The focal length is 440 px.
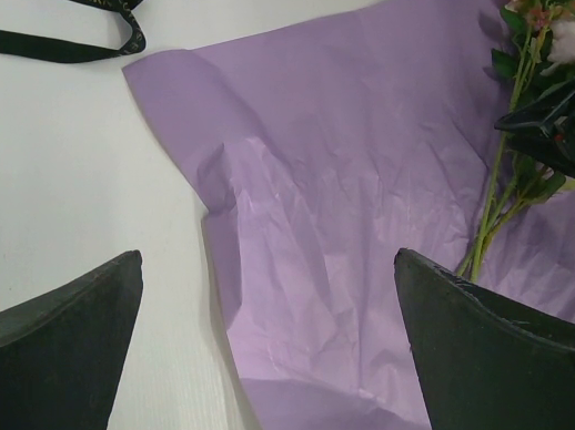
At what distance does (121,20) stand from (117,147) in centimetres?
13.4

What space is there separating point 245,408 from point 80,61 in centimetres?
34.0

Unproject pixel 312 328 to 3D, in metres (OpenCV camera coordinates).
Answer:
(0.021, 0.099, 0.379)

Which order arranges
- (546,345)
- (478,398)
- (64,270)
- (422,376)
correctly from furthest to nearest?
(64,270) > (422,376) > (478,398) > (546,345)

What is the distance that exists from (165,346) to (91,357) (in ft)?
0.853

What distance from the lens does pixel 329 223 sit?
1.325ft

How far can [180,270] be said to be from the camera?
367mm

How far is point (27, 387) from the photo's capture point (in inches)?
3.08

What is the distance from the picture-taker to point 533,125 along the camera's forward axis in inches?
16.23

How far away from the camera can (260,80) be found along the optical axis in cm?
42.9

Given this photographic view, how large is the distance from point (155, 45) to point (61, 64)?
0.288ft

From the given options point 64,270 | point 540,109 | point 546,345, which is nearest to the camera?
point 546,345

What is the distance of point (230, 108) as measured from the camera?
0.404m

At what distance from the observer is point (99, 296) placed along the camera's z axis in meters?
0.110

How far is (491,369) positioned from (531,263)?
0.423 metres

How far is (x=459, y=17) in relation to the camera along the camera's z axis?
0.524m

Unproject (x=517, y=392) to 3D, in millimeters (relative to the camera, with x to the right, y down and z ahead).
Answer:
(41, 31, 78)

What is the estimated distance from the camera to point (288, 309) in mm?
374

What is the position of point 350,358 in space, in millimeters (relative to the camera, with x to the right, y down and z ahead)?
(55, 126, 384)

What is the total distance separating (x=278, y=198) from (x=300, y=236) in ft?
0.129

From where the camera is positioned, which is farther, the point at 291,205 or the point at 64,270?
the point at 291,205

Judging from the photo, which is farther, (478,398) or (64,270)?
(64,270)

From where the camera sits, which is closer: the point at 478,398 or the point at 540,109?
the point at 478,398
